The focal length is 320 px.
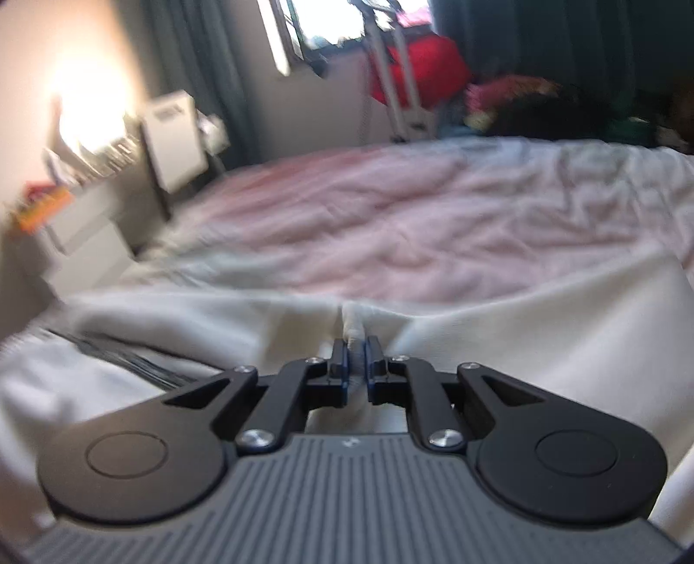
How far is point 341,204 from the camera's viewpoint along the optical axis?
38.0cm

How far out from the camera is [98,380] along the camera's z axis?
0.173 metres

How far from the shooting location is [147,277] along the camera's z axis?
0.354 metres

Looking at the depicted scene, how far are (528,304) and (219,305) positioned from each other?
217 millimetres

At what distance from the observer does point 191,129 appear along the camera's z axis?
1.182m

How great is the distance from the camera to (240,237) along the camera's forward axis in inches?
14.50

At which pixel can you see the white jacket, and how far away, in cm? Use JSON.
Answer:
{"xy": [521, 343], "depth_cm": 14.4}

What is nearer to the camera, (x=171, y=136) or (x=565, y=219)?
(x=565, y=219)

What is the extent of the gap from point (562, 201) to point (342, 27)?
5.164ft

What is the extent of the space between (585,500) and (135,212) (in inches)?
60.75

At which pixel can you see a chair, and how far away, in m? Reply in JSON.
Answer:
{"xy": [174, 139], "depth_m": 1.097}

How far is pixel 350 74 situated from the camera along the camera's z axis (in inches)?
53.36

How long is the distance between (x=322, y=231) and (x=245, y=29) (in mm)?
1662

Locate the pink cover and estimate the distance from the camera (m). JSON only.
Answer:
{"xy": [391, 208], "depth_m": 0.355}

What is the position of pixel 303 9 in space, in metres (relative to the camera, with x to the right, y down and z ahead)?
(-0.269, -1.387, 1.285)

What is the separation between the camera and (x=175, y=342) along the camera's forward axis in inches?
8.39

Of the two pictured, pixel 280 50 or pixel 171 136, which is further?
pixel 280 50

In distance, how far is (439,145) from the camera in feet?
1.498

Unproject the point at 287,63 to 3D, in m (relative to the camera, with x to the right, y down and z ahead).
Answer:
(-0.355, -1.101, 1.440)

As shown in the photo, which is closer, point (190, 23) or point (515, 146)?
point (515, 146)
